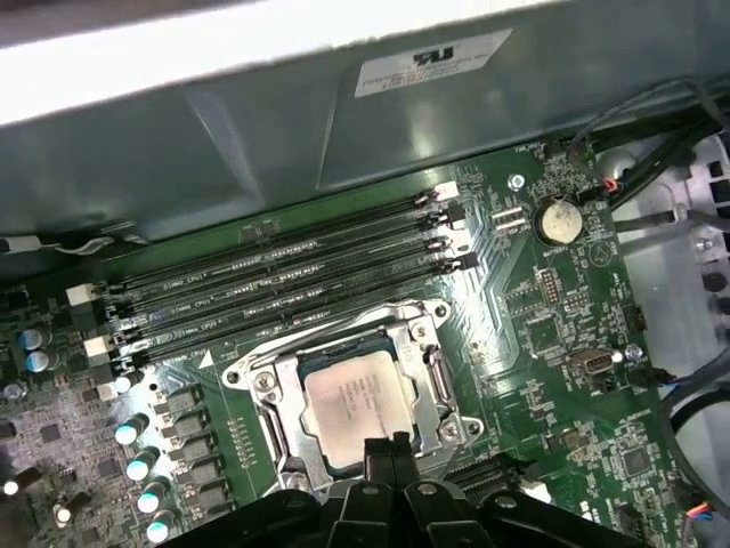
camera depth of the cpu cover at (424, 383)	19.6 cm
measured distance point (436, 263) to the cpu cover at (424, 383)	5.2 cm
point (444, 187) camera range	18.6 cm
point (682, 24) distance to camera	11.4 cm
front-most of point (436, 263), point (486, 59)	point (486, 59)
lens-to-point (265, 379) distance	18.7 cm
